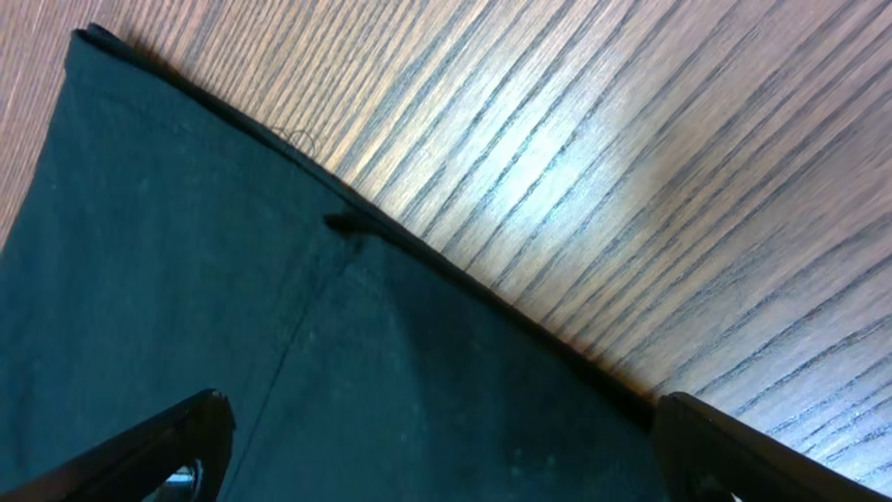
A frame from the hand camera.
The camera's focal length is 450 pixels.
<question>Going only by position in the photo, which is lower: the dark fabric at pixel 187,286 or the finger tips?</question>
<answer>the finger tips</answer>
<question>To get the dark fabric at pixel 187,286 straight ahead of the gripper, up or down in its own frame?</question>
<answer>down</answer>
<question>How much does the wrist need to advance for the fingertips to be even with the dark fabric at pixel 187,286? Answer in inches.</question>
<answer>around 4.1 in</answer>
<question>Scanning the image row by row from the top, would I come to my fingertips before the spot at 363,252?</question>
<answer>no</answer>
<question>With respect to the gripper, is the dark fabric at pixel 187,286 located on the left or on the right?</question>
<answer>left</answer>
